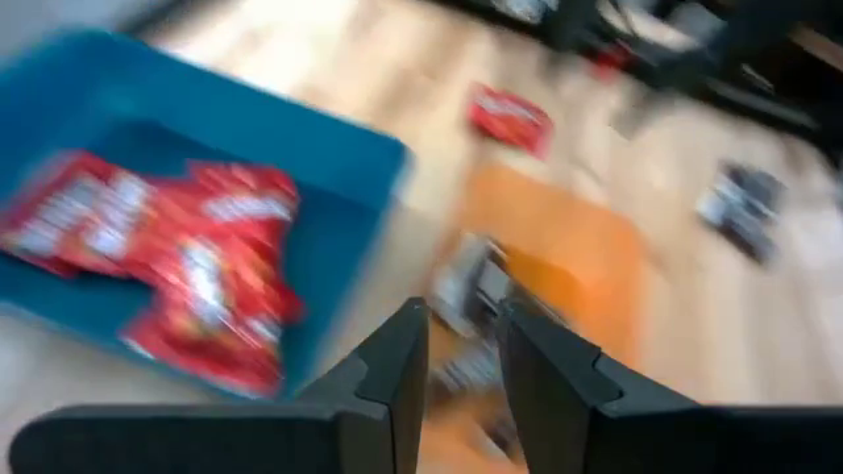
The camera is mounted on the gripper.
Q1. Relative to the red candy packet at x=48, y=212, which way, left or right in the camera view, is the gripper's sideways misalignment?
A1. right

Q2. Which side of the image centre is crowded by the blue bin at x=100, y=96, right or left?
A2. left

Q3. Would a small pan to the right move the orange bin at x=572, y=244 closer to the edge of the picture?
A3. no

